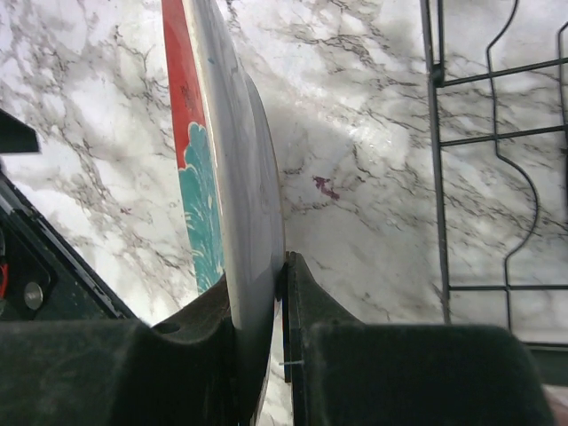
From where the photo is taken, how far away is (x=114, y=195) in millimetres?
349

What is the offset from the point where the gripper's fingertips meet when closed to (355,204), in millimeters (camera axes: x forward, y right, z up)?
(110, 57, 28)

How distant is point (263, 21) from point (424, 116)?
0.509 ft

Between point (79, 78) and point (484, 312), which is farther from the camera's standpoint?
point (79, 78)

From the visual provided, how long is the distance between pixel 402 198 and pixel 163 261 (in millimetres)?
220

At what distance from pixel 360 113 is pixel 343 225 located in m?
0.09

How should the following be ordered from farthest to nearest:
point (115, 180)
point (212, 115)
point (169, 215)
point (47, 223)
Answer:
point (47, 223) > point (115, 180) > point (169, 215) > point (212, 115)

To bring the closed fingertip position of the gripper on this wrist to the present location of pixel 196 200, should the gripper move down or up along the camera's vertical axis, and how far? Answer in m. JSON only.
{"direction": "up", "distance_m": 0.031}

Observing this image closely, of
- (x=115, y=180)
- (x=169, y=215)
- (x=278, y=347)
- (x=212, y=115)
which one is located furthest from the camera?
(x=115, y=180)

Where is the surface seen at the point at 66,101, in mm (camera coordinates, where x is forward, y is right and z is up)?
(376, -241, 124)

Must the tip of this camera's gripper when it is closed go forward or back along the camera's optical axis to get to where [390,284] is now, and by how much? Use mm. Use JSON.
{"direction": "forward", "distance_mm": 101}

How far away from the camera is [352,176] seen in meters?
0.26

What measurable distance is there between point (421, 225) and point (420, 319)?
6.6cm

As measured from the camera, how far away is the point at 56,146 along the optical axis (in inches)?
15.01

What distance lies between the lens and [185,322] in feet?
0.25

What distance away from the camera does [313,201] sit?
0.27 m

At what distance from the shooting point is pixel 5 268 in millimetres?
403

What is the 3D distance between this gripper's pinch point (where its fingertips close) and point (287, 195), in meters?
0.14

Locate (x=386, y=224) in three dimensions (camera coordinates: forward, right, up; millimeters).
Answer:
(251, 72, -6)

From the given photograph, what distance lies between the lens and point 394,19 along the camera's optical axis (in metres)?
0.25

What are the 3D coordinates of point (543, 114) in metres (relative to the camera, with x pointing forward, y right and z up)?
(0.216, 0.161, 0.063)

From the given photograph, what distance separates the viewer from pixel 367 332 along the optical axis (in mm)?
33

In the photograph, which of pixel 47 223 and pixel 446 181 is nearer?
pixel 446 181

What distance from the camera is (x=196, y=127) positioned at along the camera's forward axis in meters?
0.23

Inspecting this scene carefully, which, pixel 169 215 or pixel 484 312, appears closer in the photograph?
pixel 484 312

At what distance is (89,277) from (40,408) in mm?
389

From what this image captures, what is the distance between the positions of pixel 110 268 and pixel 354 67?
11.73 inches
